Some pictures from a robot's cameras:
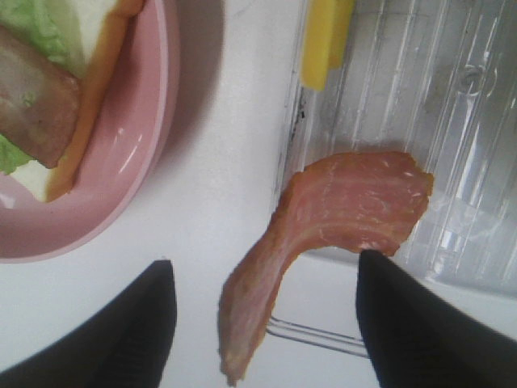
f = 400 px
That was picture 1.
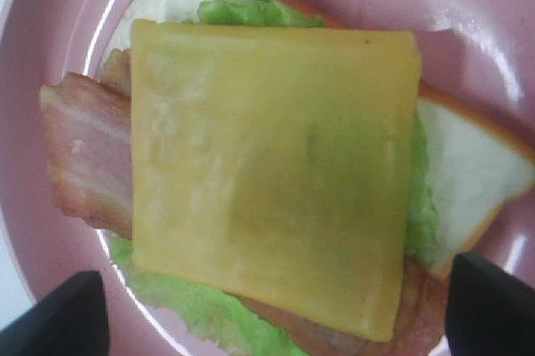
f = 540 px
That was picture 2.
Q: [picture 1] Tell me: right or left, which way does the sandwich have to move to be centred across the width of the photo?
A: right
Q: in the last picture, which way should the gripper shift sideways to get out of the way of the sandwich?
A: left
